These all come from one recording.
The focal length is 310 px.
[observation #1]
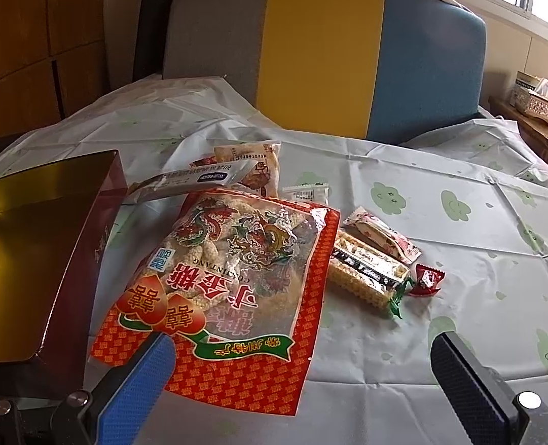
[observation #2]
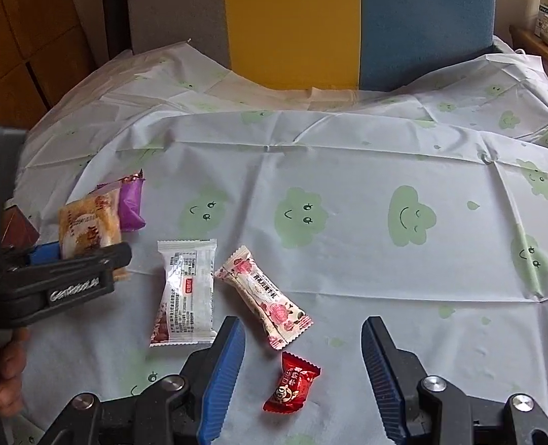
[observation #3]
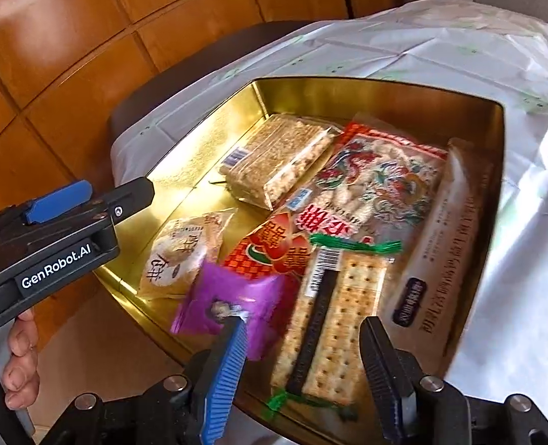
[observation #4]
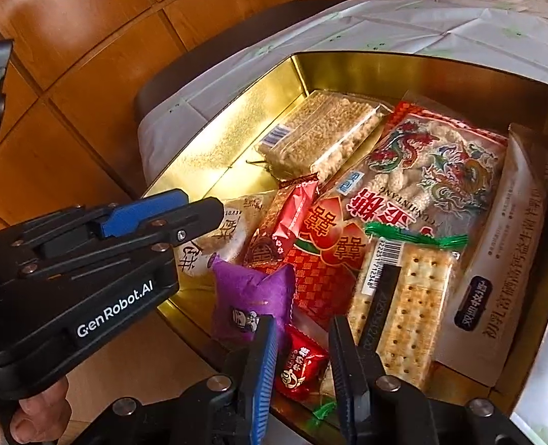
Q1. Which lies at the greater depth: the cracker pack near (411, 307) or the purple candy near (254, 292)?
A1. The purple candy.

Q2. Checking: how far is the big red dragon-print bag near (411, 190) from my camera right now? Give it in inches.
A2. 7.2 inches.

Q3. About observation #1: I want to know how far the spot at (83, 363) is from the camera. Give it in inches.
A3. 7.0 inches.

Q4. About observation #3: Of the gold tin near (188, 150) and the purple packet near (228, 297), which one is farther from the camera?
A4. The gold tin.

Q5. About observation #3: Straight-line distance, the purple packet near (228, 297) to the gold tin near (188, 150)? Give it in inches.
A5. 7.1 inches.

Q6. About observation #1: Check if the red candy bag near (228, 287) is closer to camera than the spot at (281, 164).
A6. Yes.

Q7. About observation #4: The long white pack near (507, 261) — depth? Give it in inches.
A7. 5.2 inches.

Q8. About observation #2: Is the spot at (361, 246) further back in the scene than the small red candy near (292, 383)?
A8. Yes.

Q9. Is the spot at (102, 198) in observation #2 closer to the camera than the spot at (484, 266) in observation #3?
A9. No.

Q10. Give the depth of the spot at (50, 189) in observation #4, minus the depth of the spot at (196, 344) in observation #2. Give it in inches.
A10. 21.7 inches.

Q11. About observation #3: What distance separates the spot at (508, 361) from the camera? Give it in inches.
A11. 5.1 inches.

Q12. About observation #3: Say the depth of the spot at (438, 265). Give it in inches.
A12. 6.5 inches.

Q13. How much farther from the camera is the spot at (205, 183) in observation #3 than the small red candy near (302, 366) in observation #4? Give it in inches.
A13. 6.9 inches.

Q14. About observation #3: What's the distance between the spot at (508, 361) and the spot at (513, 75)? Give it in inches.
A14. 14.7 inches.

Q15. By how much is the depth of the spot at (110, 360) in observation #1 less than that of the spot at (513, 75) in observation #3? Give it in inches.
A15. 5.3 inches.

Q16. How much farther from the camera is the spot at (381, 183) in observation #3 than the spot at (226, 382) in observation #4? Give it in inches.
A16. 5.5 inches.

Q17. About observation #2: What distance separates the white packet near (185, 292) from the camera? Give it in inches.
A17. 8.8 inches.

